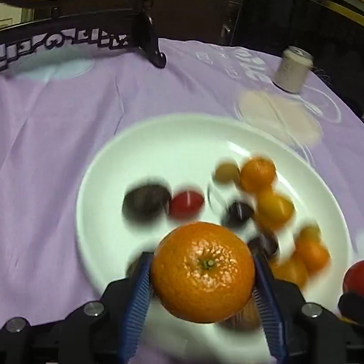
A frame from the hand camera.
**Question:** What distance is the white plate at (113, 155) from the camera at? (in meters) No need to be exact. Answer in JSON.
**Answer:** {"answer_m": 0.25}

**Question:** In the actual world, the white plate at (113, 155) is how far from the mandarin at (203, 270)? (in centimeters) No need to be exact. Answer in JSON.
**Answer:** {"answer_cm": 18}

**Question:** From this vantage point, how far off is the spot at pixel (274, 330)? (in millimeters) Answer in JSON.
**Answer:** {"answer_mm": 73}

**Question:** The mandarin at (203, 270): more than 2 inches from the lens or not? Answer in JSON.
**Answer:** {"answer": true}

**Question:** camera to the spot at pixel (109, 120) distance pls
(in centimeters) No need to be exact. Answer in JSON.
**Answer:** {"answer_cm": 33}

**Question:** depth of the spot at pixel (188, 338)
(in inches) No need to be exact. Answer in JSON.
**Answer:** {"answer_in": 6}

